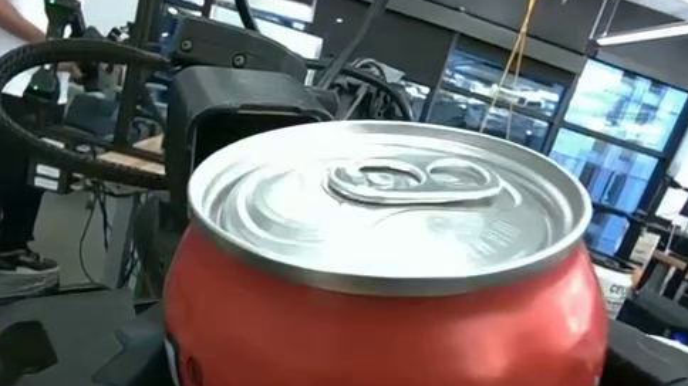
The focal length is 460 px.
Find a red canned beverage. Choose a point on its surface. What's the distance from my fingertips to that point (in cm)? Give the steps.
Where the fingertips would meet: pixel (372, 297), depth ≈ 10.9 cm
Red canned beverage: pixel (388, 317), depth ≈ 5.8 cm
Ahead = object depth − fingertip depth = 5.8 − 10.9 = -5.1 cm
Right of the fingertips ≈ -0.3 cm
Down from the fingertips ≈ -0.6 cm
Total distance = √(ahead² + right² + down²) = √((-5.1)² + (-0.3)² + (-0.6)²) = 5.1 cm
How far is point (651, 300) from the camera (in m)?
3.093
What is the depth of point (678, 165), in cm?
415.2
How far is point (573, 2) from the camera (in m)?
4.185
